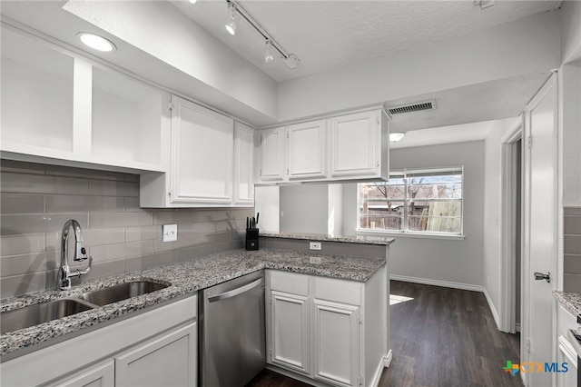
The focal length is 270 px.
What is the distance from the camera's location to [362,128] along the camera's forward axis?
90.8 inches

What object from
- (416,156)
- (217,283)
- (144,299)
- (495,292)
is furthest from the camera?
(416,156)

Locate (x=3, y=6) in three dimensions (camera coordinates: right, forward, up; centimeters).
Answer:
(-122, 115, 79)

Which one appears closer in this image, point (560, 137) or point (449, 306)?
point (560, 137)

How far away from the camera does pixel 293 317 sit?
81.8 inches

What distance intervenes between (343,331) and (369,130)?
5.13ft

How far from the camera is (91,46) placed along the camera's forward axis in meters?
1.44

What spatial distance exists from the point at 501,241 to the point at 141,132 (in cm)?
376

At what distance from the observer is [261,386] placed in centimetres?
205

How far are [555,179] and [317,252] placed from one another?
1800mm

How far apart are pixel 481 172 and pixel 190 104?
181 inches

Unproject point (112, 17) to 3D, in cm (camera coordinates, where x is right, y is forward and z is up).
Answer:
(-89, 136, 88)

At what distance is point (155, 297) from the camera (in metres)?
1.42

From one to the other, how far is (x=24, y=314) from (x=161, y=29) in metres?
1.66

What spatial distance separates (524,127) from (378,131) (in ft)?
4.03

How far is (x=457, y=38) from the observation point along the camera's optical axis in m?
1.91

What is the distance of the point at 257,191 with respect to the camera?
306cm

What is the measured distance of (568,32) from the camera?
1.52m

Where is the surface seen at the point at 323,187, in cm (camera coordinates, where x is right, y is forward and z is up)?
(62, 506, 11)

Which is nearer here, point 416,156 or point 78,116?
point 78,116

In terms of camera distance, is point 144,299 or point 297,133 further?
point 297,133

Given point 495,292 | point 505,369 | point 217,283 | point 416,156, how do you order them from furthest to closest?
point 416,156 → point 495,292 → point 505,369 → point 217,283

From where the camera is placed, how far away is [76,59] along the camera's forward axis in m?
1.46
